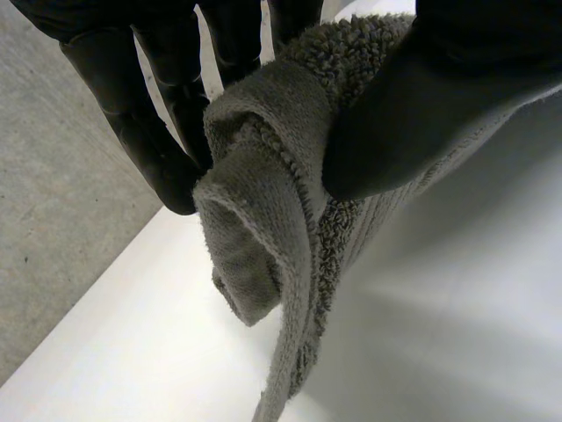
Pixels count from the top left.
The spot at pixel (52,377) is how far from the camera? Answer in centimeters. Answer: 41.6cm
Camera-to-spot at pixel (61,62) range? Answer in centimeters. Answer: 52.4cm
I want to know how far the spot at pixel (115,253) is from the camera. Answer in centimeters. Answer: 58.7cm
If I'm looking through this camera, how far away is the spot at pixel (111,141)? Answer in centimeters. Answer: 57.3cm
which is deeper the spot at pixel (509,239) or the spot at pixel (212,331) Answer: the spot at pixel (212,331)
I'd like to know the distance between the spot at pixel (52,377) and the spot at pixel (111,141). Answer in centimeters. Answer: 35.7cm
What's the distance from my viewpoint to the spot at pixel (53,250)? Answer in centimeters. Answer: 53.5cm
